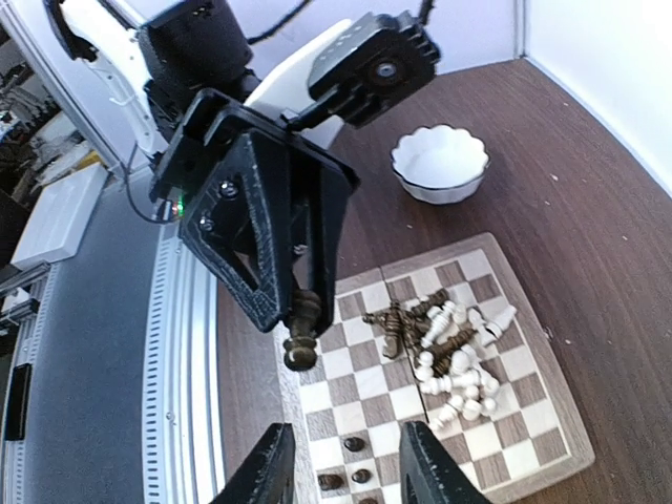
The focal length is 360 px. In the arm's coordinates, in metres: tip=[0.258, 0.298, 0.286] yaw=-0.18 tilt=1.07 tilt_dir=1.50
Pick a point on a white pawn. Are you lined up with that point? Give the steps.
White pawn: pixel (425, 359)
Where the gripper would land if lowered vertically: (404, 465)
Offset right in the picture ~ 0.029 m
Offset up in the picture ~ 0.092 m
Picture right, in the arm's axes = (cos(yaw), sin(yaw)) = (cos(-0.18), sin(-0.18)) = (0.984, -0.179)
Picture up, in the arm's axes = (-sin(yaw), cos(yaw)) = (0.179, 0.984)
Move = offset right * picture right + offset up * picture up = 0.029 * (0.984, -0.179) + 0.092 * (0.179, 0.984) = (0.045, 0.085) m
Target = tip + move = (0.258, 0.298) + (0.045, 0.085) = (0.303, 0.383) m
Length of the move = sqrt(0.045**2 + 0.085**2) = 0.096 m
Lined up (within 0.02 m)? 0.096 >= 0.02, so no
